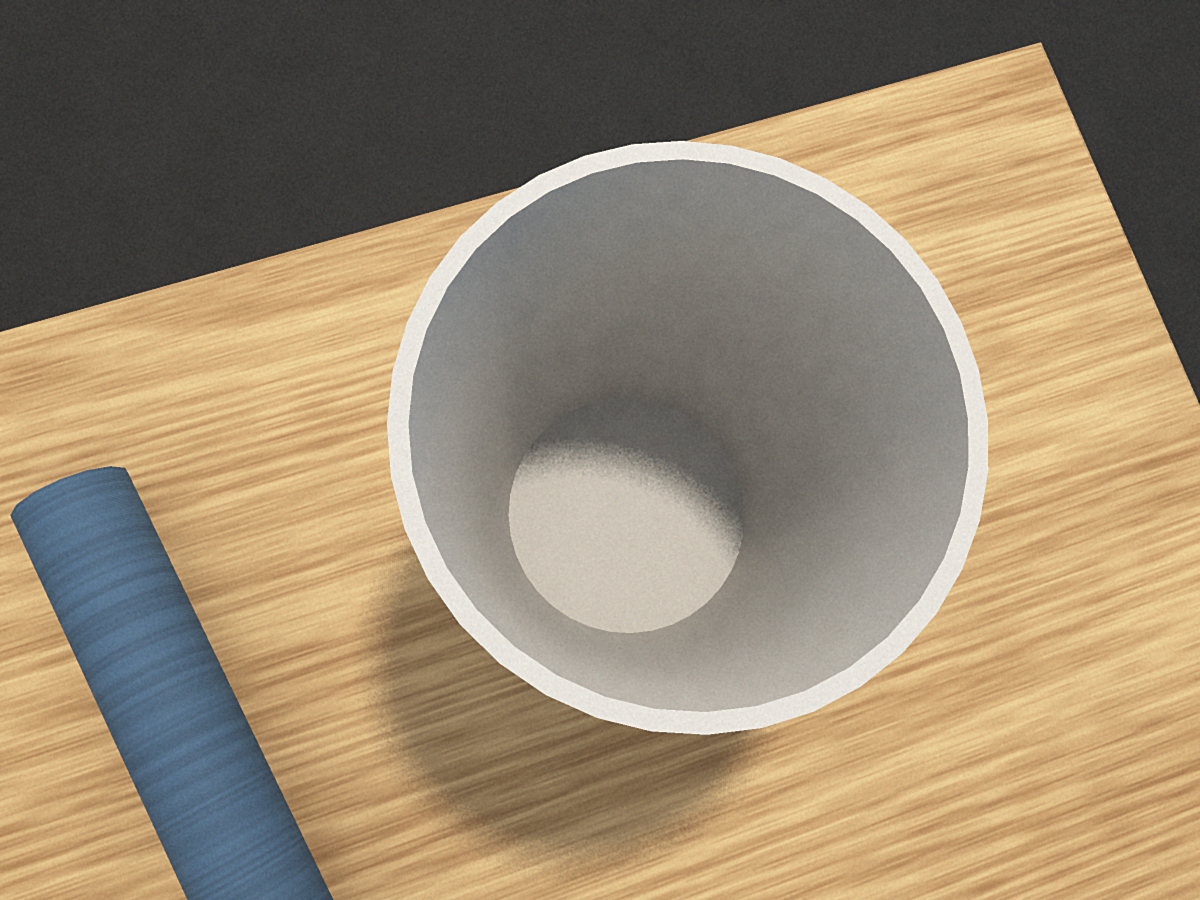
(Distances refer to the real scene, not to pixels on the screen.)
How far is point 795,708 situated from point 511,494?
0.12 m

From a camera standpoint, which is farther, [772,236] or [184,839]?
[184,839]

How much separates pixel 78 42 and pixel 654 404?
1.26 metres

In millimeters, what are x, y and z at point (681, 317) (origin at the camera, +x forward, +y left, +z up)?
(213, -16, 26)

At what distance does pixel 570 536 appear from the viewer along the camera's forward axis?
249 millimetres

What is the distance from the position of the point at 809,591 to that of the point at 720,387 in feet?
0.19

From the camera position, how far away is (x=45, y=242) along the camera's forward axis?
120.0 centimetres

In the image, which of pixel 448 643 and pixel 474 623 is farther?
pixel 448 643

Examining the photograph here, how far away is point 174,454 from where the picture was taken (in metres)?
0.25

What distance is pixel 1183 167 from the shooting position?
52.12 inches

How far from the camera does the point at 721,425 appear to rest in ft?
0.81

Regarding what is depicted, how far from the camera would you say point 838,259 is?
0.568 ft

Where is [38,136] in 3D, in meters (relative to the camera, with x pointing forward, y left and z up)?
(1.223, 0.642, 0.358)

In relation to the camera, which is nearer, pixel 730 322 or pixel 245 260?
pixel 730 322

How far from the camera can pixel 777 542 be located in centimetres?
22.7

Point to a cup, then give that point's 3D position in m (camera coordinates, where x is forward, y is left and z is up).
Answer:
(688,437), at (0.256, -0.021, 0.003)

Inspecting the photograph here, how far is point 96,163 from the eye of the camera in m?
1.22

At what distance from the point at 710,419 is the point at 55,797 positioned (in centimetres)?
16.8
